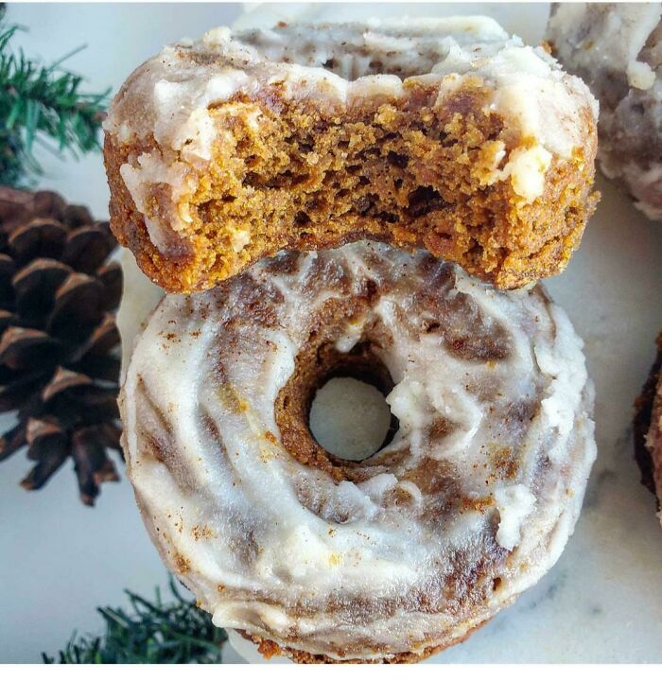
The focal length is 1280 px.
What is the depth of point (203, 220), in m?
0.20
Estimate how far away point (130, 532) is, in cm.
29.7
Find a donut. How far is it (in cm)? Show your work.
Location: (351, 149)
Edge pixels: (105, 153), (593, 146)
Span in the image = sqrt((593 - 105)**2 + (153 - 146)**2) = 488 px
Real span ~ 7.9 cm
Distance from the camera = focal length * real span / span in the image = 1280 * 7.9 / 488 = 20.7 cm
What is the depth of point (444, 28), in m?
0.23
